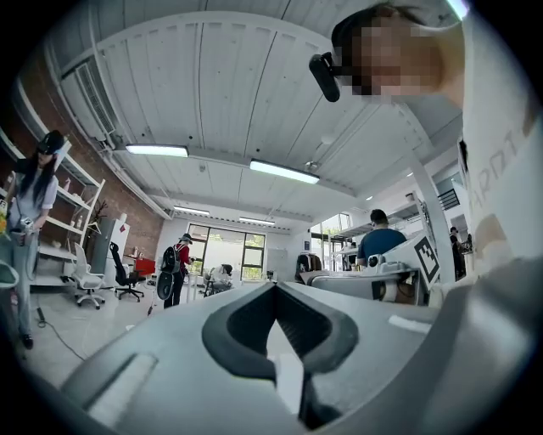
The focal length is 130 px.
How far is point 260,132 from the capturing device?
65.24 inches

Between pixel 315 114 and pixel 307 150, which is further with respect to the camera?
pixel 307 150

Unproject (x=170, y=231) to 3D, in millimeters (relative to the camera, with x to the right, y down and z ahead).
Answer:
(-4369, 540, 4553)

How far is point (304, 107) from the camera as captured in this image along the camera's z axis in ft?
4.15

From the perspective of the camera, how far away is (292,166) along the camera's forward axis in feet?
7.51

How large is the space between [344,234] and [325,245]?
13.332 ft

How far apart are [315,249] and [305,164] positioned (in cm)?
502.2

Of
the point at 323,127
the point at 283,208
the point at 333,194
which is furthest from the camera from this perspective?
the point at 283,208

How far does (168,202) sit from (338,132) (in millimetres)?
5520

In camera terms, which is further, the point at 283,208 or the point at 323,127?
the point at 283,208

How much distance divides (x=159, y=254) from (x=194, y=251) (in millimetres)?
1488

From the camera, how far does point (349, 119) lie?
4.234ft

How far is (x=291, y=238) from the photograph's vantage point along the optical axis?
19.993 feet

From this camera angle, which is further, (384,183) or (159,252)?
(159,252)

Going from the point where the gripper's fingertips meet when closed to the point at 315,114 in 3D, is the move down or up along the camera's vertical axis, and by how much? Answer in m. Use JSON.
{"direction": "up", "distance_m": 1.392}

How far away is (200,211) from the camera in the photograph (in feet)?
12.03

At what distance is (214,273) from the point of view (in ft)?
9.16

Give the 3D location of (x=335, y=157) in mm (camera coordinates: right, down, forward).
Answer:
(1080, -1063, 1970)

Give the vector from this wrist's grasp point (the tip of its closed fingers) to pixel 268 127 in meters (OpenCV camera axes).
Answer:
(-0.075, -1.346, 1.464)

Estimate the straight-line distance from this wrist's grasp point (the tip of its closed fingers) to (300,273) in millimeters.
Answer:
5220

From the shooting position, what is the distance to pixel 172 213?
4651 mm

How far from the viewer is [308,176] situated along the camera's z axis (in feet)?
6.57

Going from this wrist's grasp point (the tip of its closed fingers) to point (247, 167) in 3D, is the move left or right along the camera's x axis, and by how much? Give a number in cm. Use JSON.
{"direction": "left", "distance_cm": 45.2}

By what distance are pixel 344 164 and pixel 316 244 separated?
16.304 ft

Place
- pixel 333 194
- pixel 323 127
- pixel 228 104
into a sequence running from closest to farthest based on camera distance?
pixel 228 104, pixel 323 127, pixel 333 194

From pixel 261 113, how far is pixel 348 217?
7986mm

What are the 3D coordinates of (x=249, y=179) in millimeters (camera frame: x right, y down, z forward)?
(-541, -872, 2755)
